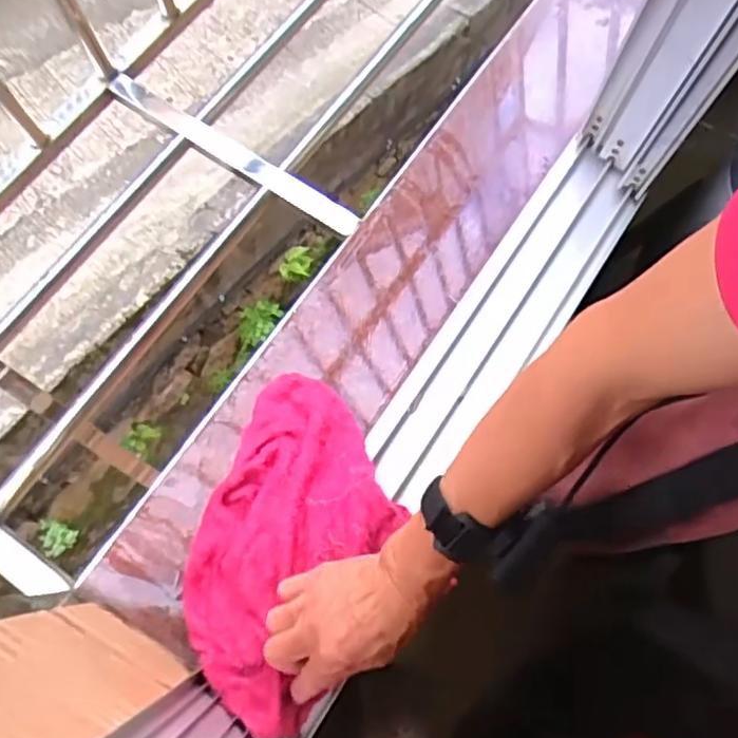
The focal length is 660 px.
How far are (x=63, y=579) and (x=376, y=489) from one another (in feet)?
1.010

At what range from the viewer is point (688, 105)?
541 mm

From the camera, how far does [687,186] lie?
2.965 ft

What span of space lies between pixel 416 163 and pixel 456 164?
0.047m

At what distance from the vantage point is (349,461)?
0.585 meters

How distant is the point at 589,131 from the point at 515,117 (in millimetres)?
110

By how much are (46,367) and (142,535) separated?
2353mm

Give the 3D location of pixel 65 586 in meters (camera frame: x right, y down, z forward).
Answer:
(-0.272, 0.194, 0.623)

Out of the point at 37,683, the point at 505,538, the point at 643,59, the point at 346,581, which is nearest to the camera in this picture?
the point at 37,683

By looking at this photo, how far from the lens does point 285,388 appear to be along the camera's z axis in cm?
63.5

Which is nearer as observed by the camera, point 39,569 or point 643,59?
point 643,59

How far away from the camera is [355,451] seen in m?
0.591

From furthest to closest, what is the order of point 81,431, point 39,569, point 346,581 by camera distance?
point 81,431, point 39,569, point 346,581

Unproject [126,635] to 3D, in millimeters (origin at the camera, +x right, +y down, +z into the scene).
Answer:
(-197, 215, 565)

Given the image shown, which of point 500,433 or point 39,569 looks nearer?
point 500,433

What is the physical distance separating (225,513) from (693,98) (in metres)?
0.538

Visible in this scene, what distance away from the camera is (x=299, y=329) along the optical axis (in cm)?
67.8

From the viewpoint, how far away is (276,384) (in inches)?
25.13

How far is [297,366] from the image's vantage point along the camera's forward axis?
26.84 inches

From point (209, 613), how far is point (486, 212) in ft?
1.546

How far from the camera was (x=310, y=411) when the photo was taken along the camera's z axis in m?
0.629

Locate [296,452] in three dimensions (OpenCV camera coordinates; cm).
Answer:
(-6.5, 7.4, 60.8)

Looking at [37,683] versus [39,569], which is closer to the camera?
[37,683]
